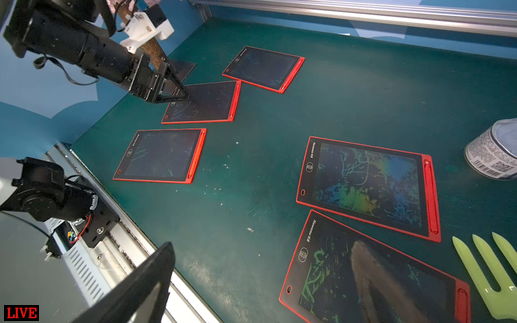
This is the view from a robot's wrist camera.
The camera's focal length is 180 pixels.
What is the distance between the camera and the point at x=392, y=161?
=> 35.5 cm
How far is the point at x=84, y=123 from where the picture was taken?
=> 58.9 cm
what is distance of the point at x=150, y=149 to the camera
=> 48.6 cm
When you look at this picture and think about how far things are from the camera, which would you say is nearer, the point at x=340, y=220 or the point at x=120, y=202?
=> the point at x=340, y=220
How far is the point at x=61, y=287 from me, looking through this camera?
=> 35.5 cm
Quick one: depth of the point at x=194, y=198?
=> 39.6 cm
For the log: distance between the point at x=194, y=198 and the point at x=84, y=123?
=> 50.3 cm
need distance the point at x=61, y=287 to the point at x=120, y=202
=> 16.6 cm
